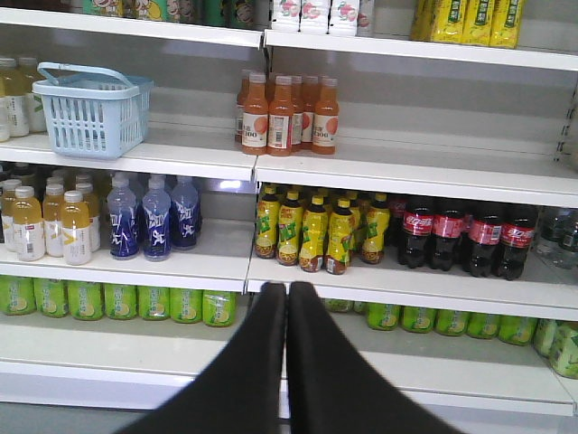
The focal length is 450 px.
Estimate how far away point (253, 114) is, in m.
1.11
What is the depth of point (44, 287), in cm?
131.0
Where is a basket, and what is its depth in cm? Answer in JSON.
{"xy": [95, 108], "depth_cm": 94.6}
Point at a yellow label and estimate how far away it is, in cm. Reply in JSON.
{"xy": [476, 26], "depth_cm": 100.5}
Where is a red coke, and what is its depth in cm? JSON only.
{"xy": [418, 216], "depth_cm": 121.8}
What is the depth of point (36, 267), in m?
1.13
